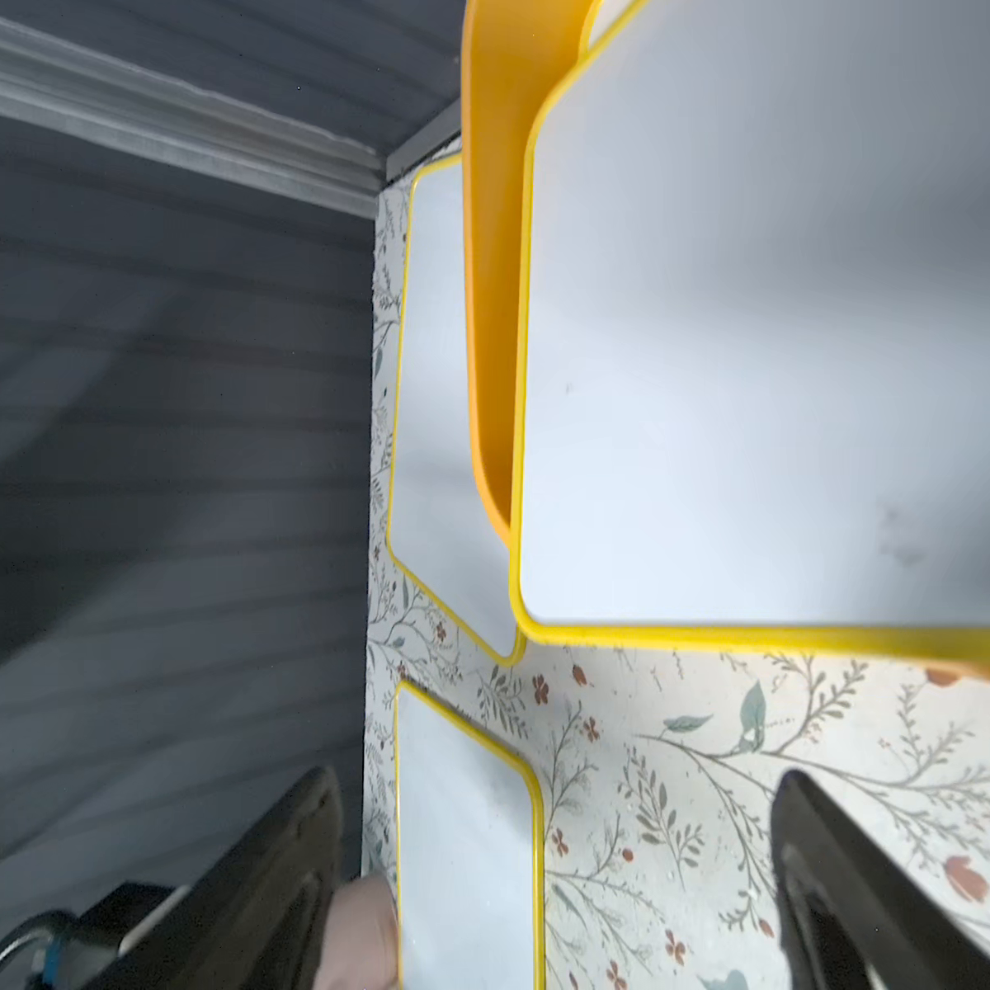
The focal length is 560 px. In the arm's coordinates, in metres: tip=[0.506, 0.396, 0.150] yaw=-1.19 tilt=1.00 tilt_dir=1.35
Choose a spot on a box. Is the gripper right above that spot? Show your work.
Box: pixel (487, 299)
Spot straight below the gripper: (893, 668)
Gap right in the picture: about -0.128 m
Gap up in the picture: about 0.129 m
Picture right, in the arm's axes = (cos(yaw), sin(yaw)) = (cos(-1.19), sin(-1.19)) = (0.372, -0.928)
Picture up, in the arm's axes = (-sin(yaw), cos(yaw)) = (0.928, 0.372)
Move = gap right * picture right + gap up * picture up = -0.128 * (0.372, -0.928) + 0.129 * (0.928, 0.372) = (0.072, 0.167) m
New position = tip + move = (0.506, 0.396) + (0.072, 0.167) = (0.578, 0.563) m
Length of the move = sqrt(0.072^2 + 0.167^2) = 0.182 m
Lined up (within 0.02 m)? 0.182 >= 0.02, so no
